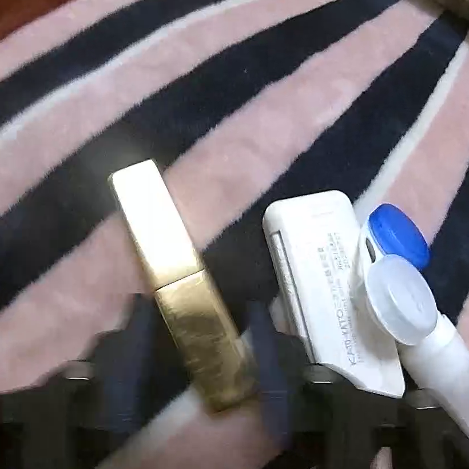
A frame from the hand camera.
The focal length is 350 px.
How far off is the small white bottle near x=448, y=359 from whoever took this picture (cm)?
9.4
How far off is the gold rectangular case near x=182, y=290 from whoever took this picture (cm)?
11.1
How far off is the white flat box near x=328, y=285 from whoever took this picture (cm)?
10.8
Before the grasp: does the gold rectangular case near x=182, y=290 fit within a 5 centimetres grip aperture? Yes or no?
Yes.
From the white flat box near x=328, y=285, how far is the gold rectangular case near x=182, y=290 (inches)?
1.9
